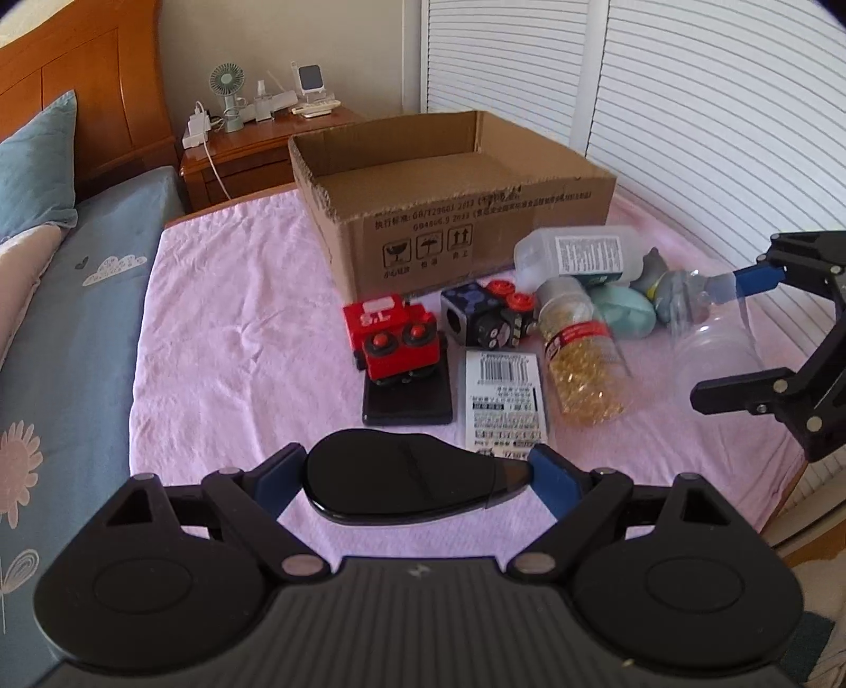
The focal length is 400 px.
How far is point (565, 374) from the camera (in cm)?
21.2
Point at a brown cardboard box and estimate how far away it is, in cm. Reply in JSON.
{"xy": [418, 204], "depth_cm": 23.8}
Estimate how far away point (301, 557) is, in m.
0.062
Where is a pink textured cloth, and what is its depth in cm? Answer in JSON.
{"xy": [245, 359], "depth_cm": 25.3}
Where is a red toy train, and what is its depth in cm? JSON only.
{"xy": [395, 340], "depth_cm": 21.4}
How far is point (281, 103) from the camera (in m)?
0.936
